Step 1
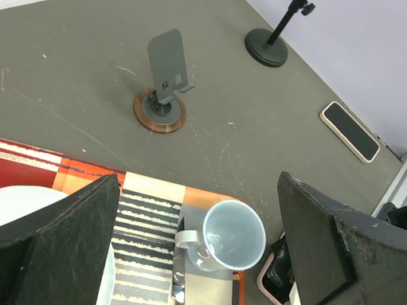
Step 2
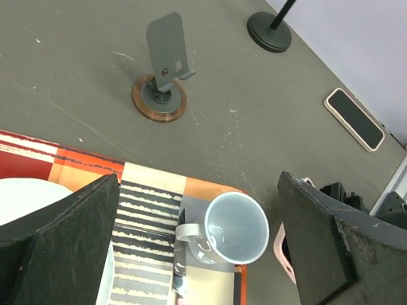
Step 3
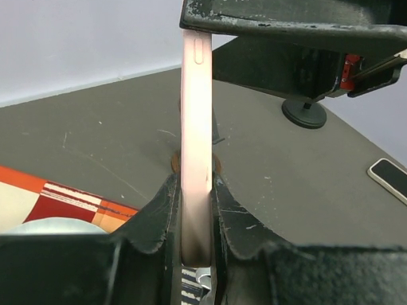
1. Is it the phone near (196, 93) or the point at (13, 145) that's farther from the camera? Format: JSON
{"value": "point at (13, 145)"}
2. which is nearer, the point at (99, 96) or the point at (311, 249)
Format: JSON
{"value": "point at (311, 249)"}
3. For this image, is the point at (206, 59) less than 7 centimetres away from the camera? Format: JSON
{"value": false}
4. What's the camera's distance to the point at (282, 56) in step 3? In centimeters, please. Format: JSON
{"value_cm": 20.8}
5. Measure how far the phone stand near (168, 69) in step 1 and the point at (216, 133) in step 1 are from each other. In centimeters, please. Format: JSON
{"value_cm": 15.8}
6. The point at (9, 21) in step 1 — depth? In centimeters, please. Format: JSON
{"value_cm": 51.3}
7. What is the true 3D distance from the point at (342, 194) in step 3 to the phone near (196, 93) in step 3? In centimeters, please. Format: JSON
{"value_cm": 57.6}
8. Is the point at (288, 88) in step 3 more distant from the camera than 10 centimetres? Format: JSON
{"value": true}
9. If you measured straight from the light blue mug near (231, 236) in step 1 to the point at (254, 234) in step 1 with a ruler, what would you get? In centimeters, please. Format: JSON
{"value_cm": 4.2}
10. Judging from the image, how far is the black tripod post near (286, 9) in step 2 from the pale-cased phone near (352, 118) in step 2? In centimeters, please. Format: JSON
{"value_cm": 27.7}
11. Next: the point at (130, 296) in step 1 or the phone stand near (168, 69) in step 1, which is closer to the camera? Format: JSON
{"value": "point at (130, 296) in step 1"}
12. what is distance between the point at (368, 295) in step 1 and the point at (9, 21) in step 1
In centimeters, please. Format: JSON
{"value_cm": 63.1}
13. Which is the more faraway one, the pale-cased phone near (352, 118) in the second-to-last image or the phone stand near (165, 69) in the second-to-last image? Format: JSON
{"value": "pale-cased phone"}
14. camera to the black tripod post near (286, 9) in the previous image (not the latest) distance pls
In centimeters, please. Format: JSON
{"value_cm": 65.2}
